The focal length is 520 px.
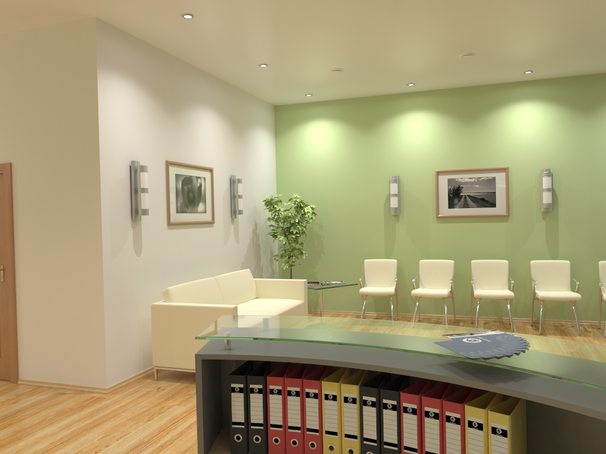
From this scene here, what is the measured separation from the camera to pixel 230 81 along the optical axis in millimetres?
6941

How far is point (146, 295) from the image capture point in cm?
526

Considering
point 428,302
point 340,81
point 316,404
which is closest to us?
point 316,404

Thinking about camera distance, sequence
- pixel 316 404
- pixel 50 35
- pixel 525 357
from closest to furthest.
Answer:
pixel 525 357 → pixel 316 404 → pixel 50 35

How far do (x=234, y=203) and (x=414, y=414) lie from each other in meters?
5.64

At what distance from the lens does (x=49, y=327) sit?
490cm

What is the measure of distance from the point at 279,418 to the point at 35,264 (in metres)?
3.99

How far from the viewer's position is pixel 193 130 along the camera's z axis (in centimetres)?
615

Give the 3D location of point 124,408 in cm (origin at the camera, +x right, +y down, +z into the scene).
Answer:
(-147, 149, 432)

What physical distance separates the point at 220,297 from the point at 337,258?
9.07 feet

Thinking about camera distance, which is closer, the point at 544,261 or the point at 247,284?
the point at 247,284

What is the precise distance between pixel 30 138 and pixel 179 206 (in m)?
1.61

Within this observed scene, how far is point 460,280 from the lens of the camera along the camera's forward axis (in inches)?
299

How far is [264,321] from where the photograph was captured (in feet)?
6.68

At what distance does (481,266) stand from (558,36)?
3.16 m

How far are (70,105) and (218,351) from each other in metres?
3.76

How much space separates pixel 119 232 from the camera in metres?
4.89

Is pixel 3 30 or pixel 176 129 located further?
pixel 176 129

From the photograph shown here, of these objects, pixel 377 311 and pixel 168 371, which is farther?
pixel 377 311

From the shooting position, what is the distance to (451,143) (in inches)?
299

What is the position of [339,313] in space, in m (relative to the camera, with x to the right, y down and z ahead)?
(0.58, 1.36, 8.20)

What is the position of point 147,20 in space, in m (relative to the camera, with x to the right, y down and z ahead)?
(-1.41, -1.87, 4.76)

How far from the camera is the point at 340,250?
819 cm
